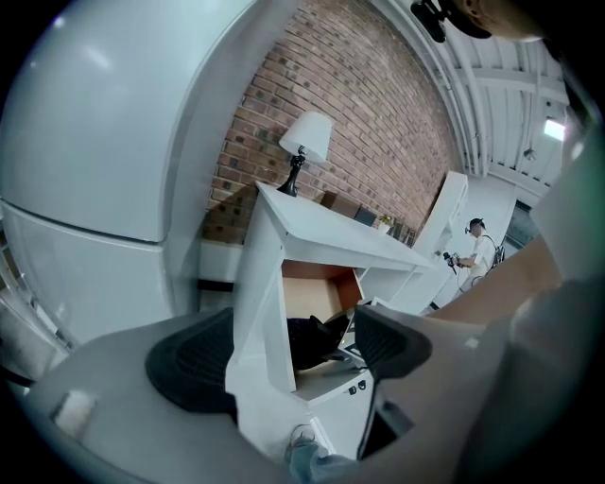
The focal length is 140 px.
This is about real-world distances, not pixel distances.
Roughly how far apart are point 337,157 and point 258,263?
2.515 ft

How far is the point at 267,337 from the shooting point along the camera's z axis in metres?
0.302

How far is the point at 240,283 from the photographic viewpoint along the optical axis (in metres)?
0.646

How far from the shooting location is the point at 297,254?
29.6cm

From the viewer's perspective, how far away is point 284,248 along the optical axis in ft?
0.911

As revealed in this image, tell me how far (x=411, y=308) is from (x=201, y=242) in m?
2.354

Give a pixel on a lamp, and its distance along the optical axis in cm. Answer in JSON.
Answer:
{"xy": [305, 146], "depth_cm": 47.3}

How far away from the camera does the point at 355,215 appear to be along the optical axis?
0.875 m

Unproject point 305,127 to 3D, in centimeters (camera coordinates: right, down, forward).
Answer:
(2.2, -43.9, 46.4)

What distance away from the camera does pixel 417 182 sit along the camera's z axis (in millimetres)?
1193

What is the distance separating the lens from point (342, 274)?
0.506 m

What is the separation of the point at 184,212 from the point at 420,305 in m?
2.312

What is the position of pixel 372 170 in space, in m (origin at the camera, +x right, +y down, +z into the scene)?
(0.532, -0.514, 0.917)

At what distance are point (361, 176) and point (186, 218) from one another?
101.9 cm

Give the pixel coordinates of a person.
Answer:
(476,247)

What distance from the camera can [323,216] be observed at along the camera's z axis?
454 millimetres

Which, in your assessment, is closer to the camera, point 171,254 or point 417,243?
point 171,254

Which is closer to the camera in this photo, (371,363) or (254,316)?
(371,363)
